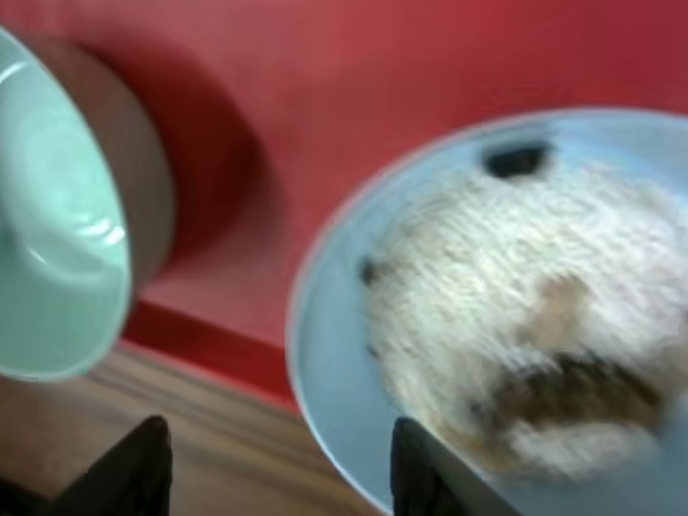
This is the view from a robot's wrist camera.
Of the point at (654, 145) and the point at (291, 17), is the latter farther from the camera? yep
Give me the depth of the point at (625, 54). 13.0cm
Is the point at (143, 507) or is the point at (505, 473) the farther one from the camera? the point at (505, 473)
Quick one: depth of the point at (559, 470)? 15.3cm
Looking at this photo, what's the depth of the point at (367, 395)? 15.6cm
